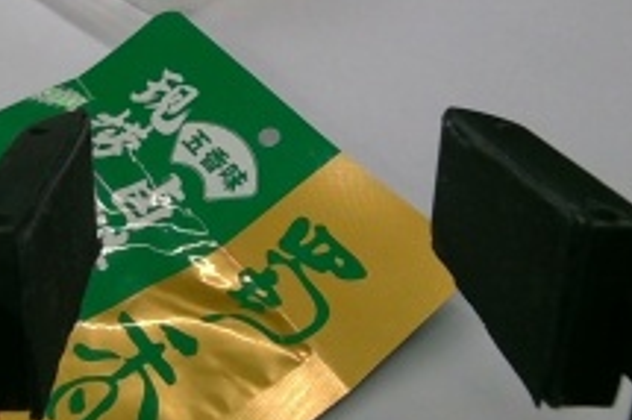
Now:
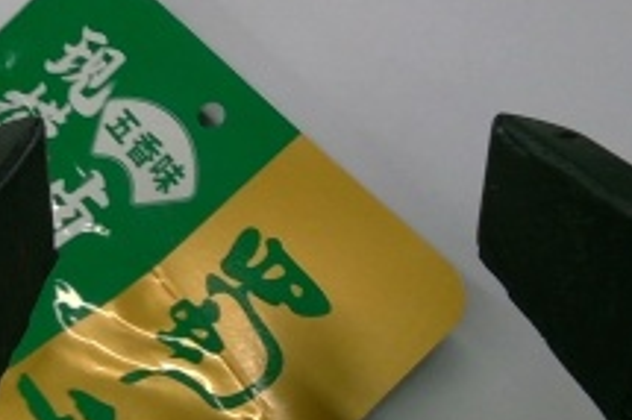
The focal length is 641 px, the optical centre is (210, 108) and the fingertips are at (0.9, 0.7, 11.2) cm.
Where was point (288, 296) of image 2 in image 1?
[332, 265]
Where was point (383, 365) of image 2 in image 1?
[405, 316]
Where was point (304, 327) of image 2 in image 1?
[345, 287]
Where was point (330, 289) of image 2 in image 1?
[366, 260]
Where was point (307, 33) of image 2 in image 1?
[338, 90]
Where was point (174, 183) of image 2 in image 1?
[239, 184]
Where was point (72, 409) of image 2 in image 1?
[163, 338]
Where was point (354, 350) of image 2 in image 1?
[384, 304]
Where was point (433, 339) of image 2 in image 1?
[441, 298]
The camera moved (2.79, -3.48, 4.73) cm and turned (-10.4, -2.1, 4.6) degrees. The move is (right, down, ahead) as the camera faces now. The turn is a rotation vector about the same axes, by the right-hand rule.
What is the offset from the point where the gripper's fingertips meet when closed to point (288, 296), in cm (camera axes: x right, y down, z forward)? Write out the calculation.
Match in image 1: (332, 265)
Lens distortion: small
Corrected for the turn = (332, 265) rotated by (10.4, 2.1, -4.6) degrees = (360, 136)
Shift in y = 136 − 296 = -160 px
Pixels from centre = 136 − 108 = 28 px
Depth = (focal length × move down − pixels from centre × move ahead) / shift = (641 × (-3.48) − 28 × 4.73) / (-160) = (-2230.68 − 132.44) / (-160) = -2363.12 / (-160) = 14.8 cm
Right of the camera = (x − centre x) × depth / focal length = (288 − 210) × 14.8 / 641 = 1.8 cm
Down from the camera = (y − centre y) × depth / focal length = (296 − 108) × 14.8 / 641 = 4.3 cm
Offset = (right, down, depth) − fingertips = (1.8, 4.3, 14.8) − (0.9, 0.7, 11.2) = (0.9, 3.6, 3.6) cm
If I closed now, would that point be between the fingertips? no
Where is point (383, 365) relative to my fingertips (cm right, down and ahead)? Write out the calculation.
Match in image 1: (405, 316)
Lens distortion: small
Corrected for the turn = (405, 316) rotated by (10.4, 2.1, -4.6) degrees = (434, 179)
Shift in y = 179 − 365 = -186 px
Pixels from centre = 179 − 108 = 71 px
Depth = (focal length × move down − pixels from centre × move ahead) / shift = (641 × (-3.48) − 71 × 4.73) / (-186) = (-2230.68 − 335.83) / (-186) = -2566.51 / (-186) = 13.8 cm
Right of the camera = (x − centre x) × depth / focal length = (383 − 210) × 13.8 / 641 = 3.7 cm
Down from the camera = (y − centre y) × depth / focal length = (365 − 108) × 13.8 / 641 = 5.5 cm
Offset = (right, down, depth) − fingertips = (3.7, 5.5, 13.8) − (0.9, 0.7, 11.2) = (2.8, 4.8, 2.6) cm
If I closed now, would that point be between the fingertips? no
